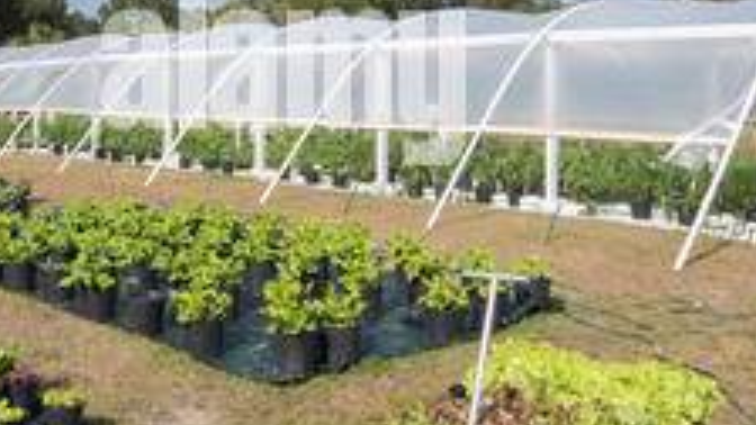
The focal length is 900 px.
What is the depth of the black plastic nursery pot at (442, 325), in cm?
614.8
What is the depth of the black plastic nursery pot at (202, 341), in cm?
590.2
